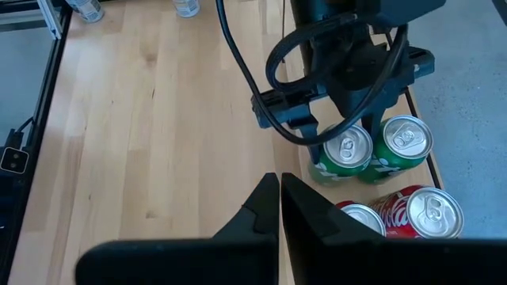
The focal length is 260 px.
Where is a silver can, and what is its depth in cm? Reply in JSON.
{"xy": [87, 12], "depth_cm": 60.2}
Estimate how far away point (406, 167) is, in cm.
29.5
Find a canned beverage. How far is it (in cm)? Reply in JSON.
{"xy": [404, 142], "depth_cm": 29.0}
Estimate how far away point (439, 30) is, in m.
1.47
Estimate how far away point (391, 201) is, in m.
0.29
